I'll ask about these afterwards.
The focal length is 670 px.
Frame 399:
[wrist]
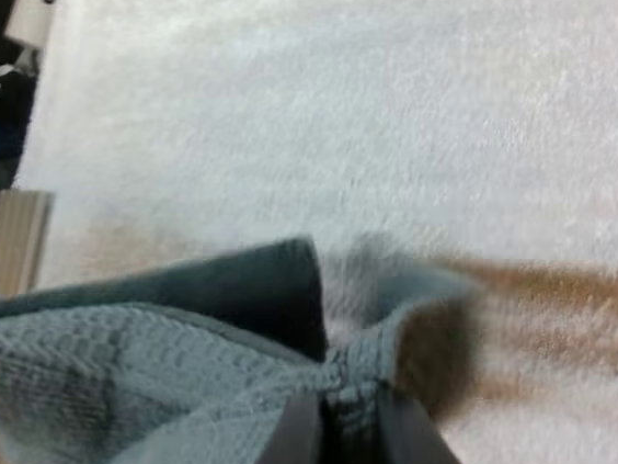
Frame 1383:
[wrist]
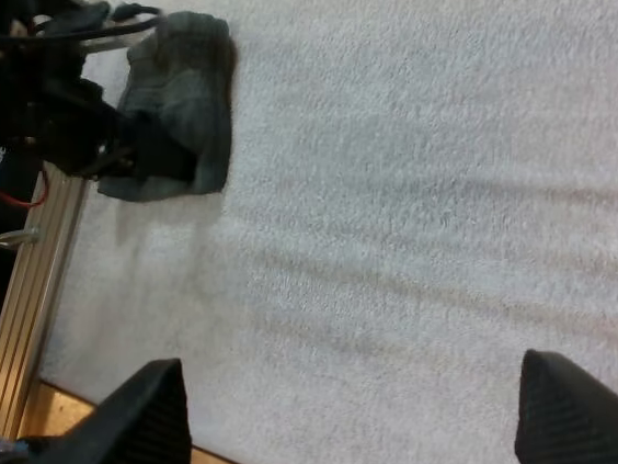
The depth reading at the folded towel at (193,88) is 23in.
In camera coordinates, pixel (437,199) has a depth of 16in.
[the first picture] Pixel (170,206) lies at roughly 21in from the camera.
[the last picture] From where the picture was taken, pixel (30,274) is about 27in away.
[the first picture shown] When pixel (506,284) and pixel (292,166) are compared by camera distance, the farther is pixel (292,166).
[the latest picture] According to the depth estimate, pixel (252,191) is 20in from the camera.
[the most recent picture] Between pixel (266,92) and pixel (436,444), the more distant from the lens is pixel (266,92).
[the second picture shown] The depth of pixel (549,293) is 13in.
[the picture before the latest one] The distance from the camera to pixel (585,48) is 14in.
